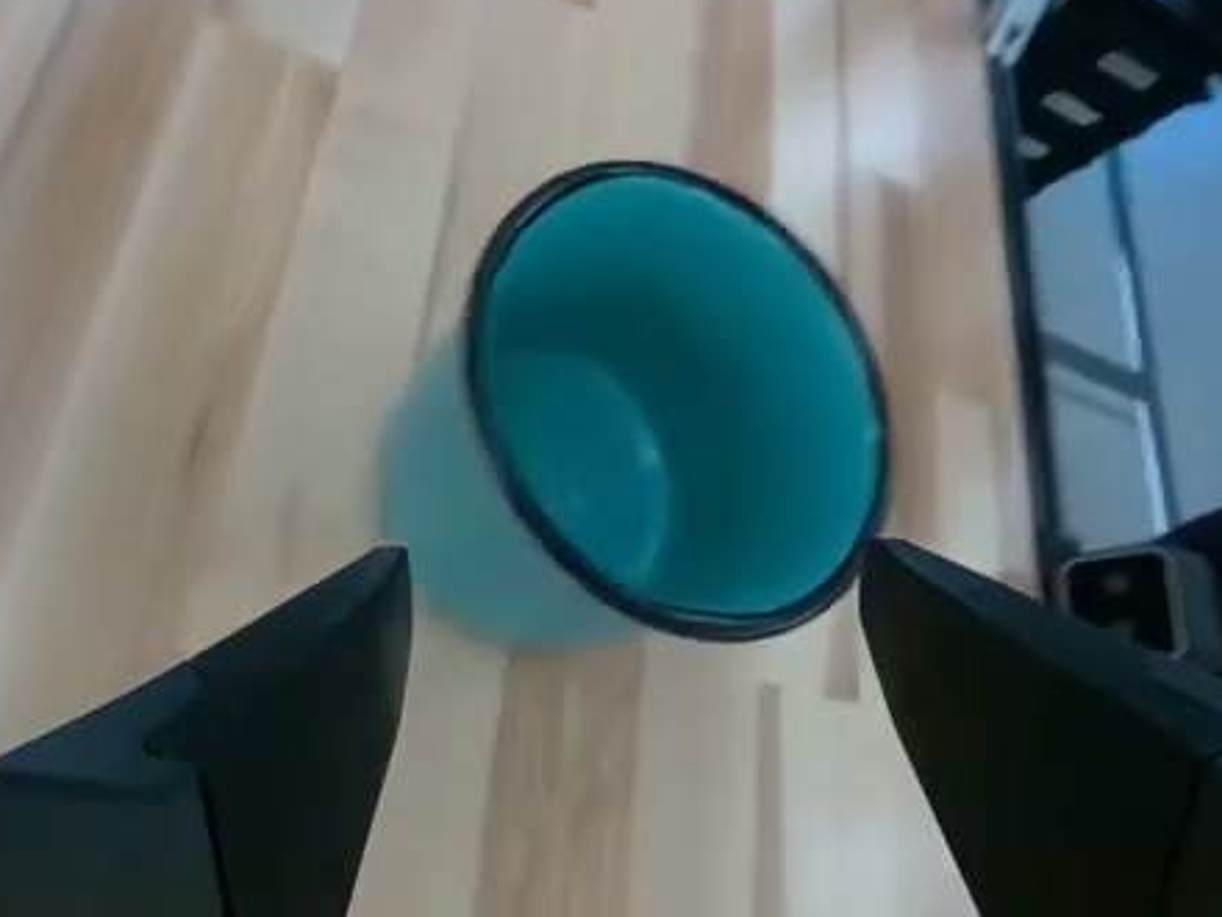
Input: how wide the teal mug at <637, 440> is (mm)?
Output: 134
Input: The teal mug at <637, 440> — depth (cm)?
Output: 29.6
